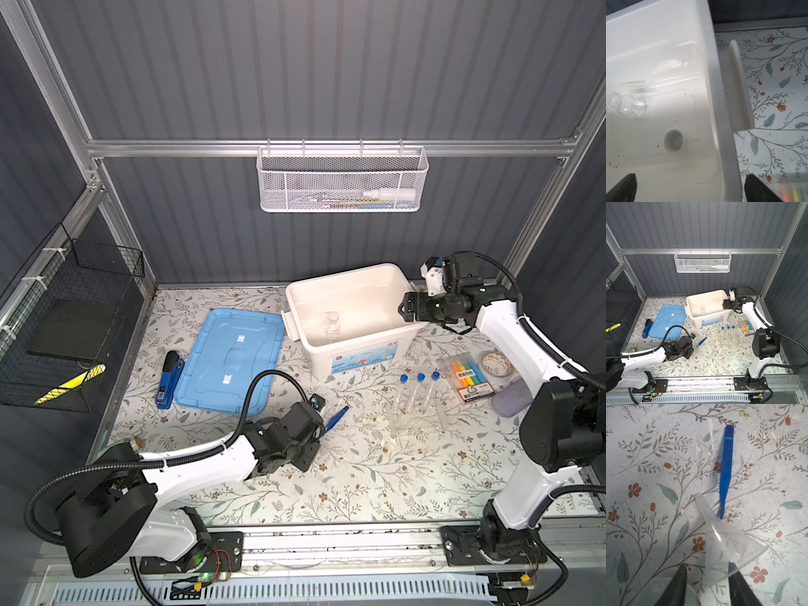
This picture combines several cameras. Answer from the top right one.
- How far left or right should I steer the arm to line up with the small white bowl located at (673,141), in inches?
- left 1.5 inches
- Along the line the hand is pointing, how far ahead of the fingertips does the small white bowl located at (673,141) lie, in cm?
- ~16.3 centimetres
